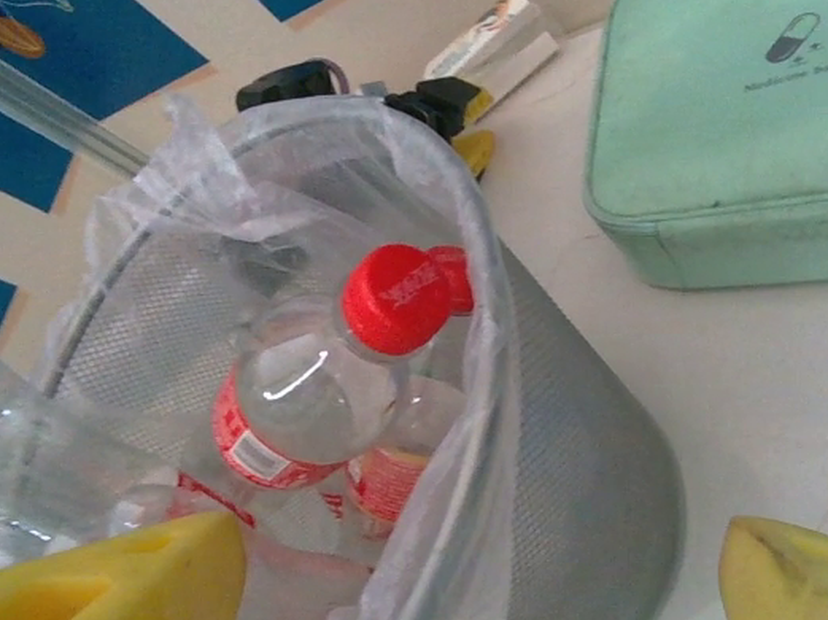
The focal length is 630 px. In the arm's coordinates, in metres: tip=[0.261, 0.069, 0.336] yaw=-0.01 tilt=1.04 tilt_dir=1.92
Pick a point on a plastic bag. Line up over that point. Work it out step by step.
Plastic bag: at (259, 209)
Where the gripper would land: (780, 611)
Gap right in the picture ≈ -0.165 m
Gap up in the picture ≈ 0.170 m
Picture right, in the arm's axes = (cos(yaw), sin(yaw)) = (cos(-0.01), sin(-0.01)) = (1.000, -0.010)
Picture up, in the arm's axes = (-sin(yaw), cos(yaw)) = (0.010, 1.000)
Move = gap right × picture right + gap up × picture up = -0.165 × (1.000, -0.010) + 0.170 × (0.010, 1.000) = (-0.163, 0.172) m
New position = tip + move = (0.261, 0.069) + (-0.163, 0.172) = (0.098, 0.241) m
Distance to move = √((-0.163)² + 0.172²) = 0.237 m
Lined up to begin with (within 0.02 m)? 0.237 ≥ 0.02, so no
